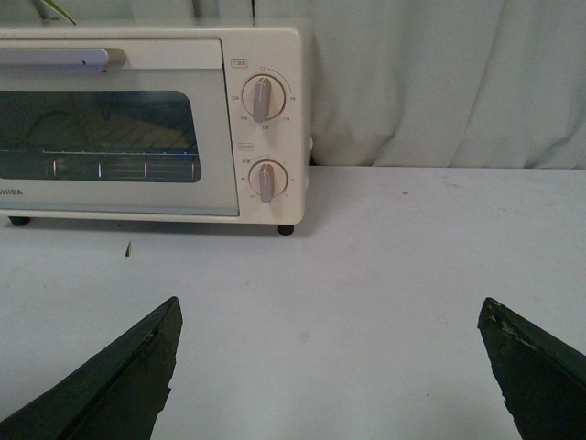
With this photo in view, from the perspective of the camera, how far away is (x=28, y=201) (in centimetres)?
38.4

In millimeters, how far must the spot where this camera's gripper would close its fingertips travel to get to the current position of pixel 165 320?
41

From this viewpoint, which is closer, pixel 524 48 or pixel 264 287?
pixel 264 287

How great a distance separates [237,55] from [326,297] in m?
0.215

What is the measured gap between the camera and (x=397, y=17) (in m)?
0.438

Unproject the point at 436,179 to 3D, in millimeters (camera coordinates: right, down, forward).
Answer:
(207, -65, 525)

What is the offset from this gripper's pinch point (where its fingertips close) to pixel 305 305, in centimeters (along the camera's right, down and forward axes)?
(0.3, 4.8, 21.6)

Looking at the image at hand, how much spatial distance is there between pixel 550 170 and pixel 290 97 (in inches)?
18.27

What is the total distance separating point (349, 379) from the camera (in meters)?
0.254

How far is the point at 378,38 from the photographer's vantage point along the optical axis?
45.2 centimetres

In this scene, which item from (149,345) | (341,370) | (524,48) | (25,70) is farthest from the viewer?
(524,48)

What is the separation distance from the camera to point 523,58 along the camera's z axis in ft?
1.486

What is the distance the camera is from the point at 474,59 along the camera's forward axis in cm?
45.3

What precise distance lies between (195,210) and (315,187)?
191 millimetres

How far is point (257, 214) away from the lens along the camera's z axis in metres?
0.367

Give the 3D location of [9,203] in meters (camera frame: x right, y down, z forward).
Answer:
(-0.305, -0.022, 0.388)

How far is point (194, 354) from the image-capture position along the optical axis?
273 mm

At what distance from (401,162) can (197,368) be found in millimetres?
426

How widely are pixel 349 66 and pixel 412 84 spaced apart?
3.43 inches

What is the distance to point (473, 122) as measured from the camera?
19.98 inches

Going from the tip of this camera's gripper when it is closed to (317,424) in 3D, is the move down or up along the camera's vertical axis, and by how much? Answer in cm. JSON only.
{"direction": "down", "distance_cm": 10.3}

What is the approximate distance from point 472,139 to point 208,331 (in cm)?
45.3

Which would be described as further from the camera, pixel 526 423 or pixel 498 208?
pixel 498 208

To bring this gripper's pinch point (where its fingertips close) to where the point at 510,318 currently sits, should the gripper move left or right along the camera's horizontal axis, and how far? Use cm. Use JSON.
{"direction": "right", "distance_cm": 4.5}

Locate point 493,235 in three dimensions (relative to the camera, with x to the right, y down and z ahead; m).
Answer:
(0.225, 0.012, 0.405)

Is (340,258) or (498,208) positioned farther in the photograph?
(498,208)

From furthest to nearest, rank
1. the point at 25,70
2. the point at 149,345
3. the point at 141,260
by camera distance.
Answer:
the point at 141,260 > the point at 25,70 > the point at 149,345
